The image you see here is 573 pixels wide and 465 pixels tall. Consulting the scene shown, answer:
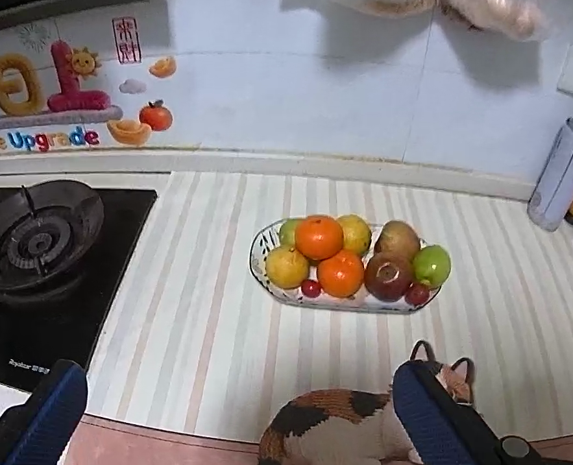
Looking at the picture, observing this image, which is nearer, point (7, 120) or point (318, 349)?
point (318, 349)

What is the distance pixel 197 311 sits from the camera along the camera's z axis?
518 millimetres

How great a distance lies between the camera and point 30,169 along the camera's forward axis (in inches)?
28.17

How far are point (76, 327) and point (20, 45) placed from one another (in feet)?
1.68

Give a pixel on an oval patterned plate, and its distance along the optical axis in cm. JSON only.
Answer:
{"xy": [258, 245], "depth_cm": 57.5}

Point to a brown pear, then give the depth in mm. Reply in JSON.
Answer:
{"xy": [398, 238], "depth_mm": 542}

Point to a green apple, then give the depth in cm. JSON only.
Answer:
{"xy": [432, 266], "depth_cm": 50.8}

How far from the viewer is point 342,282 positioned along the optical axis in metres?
0.51

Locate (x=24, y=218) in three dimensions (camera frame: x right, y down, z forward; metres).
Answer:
(-0.455, -0.029, 0.589)

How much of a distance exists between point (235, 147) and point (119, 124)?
22.2 centimetres

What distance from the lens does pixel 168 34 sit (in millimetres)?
549

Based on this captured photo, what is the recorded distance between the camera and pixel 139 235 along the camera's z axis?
610mm

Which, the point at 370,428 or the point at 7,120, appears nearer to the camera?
the point at 370,428

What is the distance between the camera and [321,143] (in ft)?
2.28

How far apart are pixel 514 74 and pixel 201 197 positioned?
1.940 ft

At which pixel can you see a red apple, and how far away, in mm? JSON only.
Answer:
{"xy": [388, 275], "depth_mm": 499}

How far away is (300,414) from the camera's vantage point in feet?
1.39

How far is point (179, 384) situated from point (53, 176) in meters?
0.54

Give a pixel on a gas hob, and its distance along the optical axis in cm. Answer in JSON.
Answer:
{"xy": [3, 275], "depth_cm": 49.9}

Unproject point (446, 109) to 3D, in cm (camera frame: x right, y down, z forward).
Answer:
(27.9, -21.0, 62.5)

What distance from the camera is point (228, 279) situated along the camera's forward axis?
55.9 centimetres

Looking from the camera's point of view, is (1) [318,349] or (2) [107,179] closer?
(1) [318,349]
